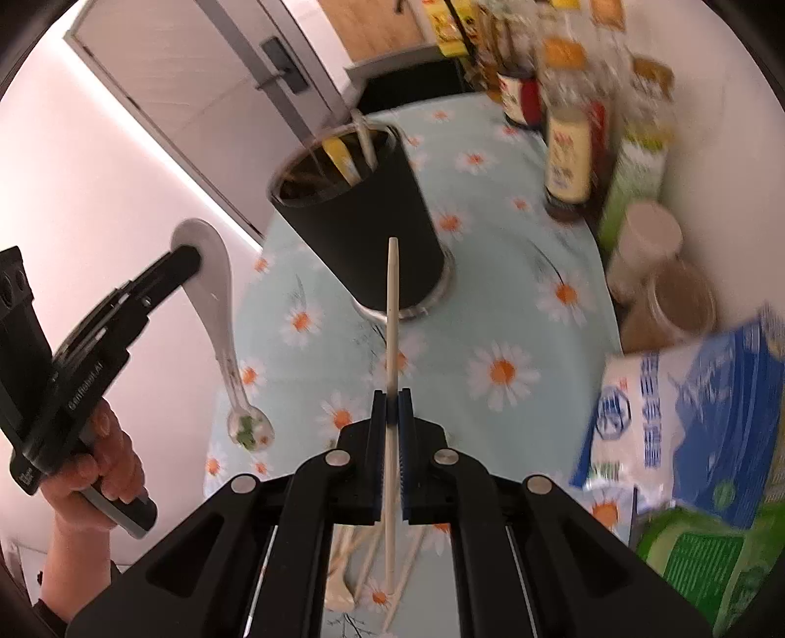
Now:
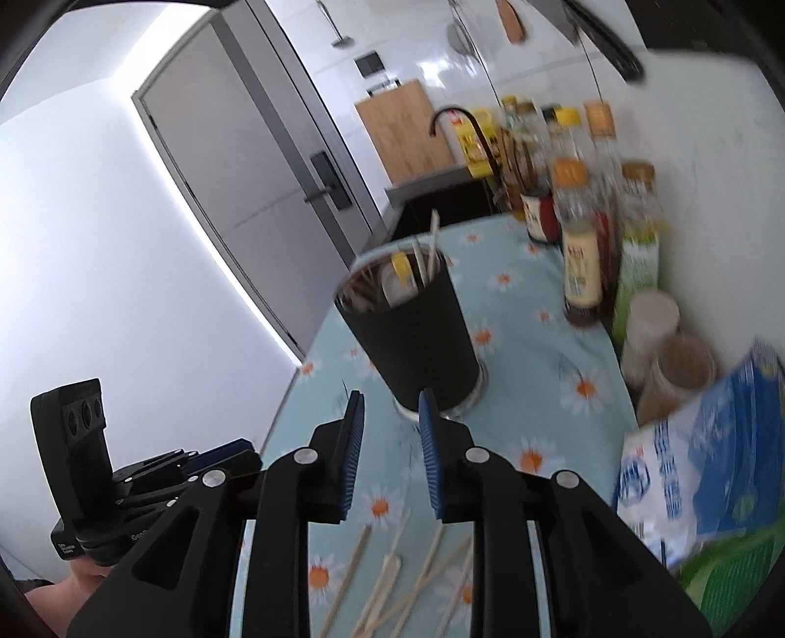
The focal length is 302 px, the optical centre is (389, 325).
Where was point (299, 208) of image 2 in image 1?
[250, 96]
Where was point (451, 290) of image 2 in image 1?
[409, 174]
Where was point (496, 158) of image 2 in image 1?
[471, 38]
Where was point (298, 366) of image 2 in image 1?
[262, 255]
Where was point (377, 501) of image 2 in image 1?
[338, 412]
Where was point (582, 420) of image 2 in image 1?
[560, 329]
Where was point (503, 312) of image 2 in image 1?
[473, 196]
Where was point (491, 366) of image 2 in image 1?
[459, 255]
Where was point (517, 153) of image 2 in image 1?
[496, 33]
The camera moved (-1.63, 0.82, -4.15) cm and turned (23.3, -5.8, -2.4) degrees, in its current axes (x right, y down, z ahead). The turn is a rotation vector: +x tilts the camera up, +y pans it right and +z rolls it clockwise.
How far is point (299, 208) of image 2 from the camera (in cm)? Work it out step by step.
In image 1: (250, 96)
Lens distortion: too large to triangulate
Depth by eye ~ 124.9 cm
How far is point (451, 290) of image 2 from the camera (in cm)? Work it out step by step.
In image 1: (409, 174)
Lens distortion: too large to triangulate
Depth by eye ~ 26.0 cm
